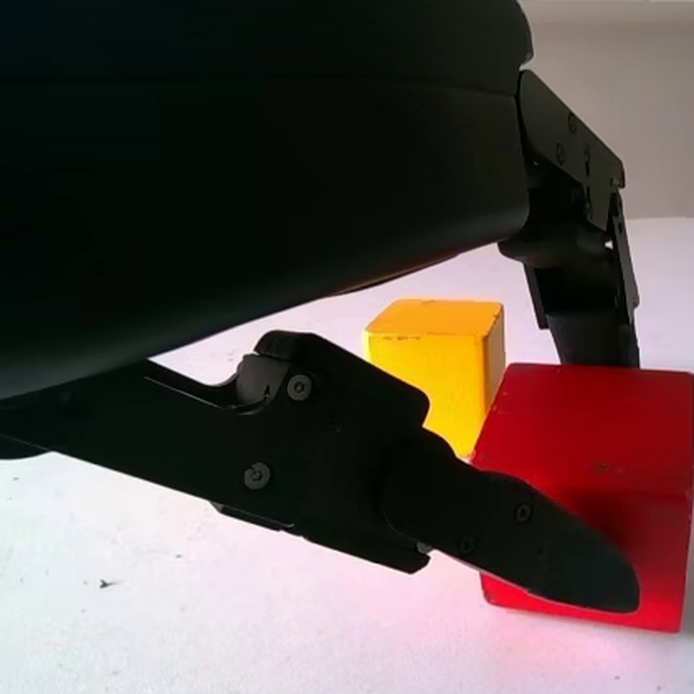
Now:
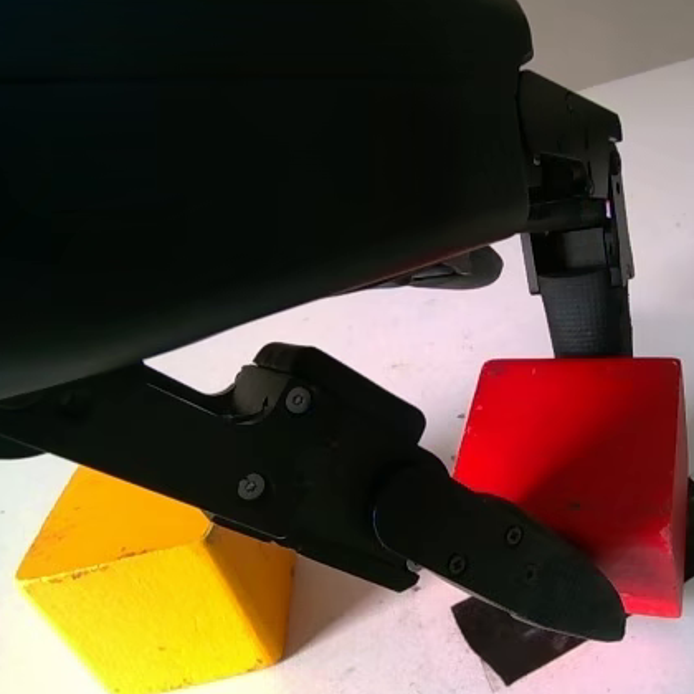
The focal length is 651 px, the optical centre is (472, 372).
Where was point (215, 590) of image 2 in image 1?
[478, 374]
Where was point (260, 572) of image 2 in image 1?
[498, 389]
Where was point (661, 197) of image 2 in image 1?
out of view
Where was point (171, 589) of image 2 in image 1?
[452, 364]
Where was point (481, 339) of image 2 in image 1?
[669, 342]
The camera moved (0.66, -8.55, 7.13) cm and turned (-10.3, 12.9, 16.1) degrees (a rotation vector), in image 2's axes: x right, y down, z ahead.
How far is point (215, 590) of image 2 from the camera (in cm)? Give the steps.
Match in image 1: (478, 374)
Lens distortion: small
Corrected for the turn = (478, 374) rotated by (10.3, -12.9, -16.1) degrees = (313, 275)
Shift in y = 275 − 590 = -315 px
Pixels from centre = 275 − 372 = -97 px
Depth = (focal length × move down − pixels from centre × move ahead) ÷ shift = (651 × (-8.55) − (-97) × 7.13) ÷ (-315) = (-5566.05 − (-691.61)) ÷ (-315) = -4874.44 ÷ (-315) = 15.5 cm
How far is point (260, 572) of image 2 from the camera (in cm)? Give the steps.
Match in image 1: (498, 389)
Lens distortion: small
Corrected for the turn = (498, 389) rotated by (10.3, -12.9, -16.1) degrees = (338, 284)
Shift in y = 284 − 572 = -288 px
Pixels from centre = 284 − 372 = -88 px
Depth = (focal length × move down − pixels from centre × move ahead) ÷ shift = (651 × (-8.55) − (-88) × 7.13) ÷ (-288) = (-5566.05 − (-627.44)) ÷ (-288) = -4938.61 ÷ (-288) = 17.1 cm
